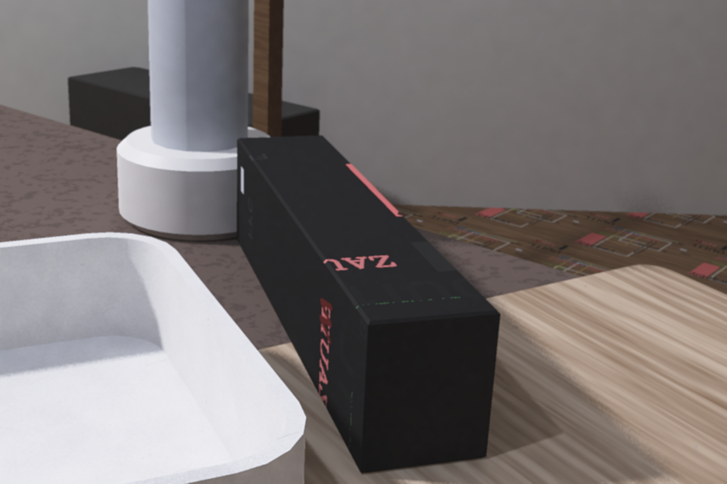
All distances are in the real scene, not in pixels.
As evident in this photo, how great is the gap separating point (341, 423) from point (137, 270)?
0.087 m

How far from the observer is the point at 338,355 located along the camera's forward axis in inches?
11.46

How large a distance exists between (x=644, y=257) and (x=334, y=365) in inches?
97.81

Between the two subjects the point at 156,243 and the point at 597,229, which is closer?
the point at 156,243

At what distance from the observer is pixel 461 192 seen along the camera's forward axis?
117.29 inches

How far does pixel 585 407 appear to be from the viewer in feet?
1.041

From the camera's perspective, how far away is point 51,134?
58.1 centimetres

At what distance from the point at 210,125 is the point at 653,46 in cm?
261.0

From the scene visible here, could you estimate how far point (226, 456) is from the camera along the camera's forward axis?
27.8 cm

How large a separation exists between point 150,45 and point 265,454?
0.851ft

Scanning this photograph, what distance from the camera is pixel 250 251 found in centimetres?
40.9

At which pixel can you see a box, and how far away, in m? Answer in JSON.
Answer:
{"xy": [367, 306], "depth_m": 0.271}

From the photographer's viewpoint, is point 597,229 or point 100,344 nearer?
point 100,344

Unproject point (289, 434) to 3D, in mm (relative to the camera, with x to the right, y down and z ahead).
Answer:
(-16, 41, 224)

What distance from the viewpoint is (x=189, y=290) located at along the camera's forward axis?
0.974ft

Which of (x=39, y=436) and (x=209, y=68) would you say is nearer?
(x=39, y=436)

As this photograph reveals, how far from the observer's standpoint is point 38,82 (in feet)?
9.280

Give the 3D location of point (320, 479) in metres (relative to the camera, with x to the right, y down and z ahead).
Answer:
(-0.011, 0.062, 0.275)
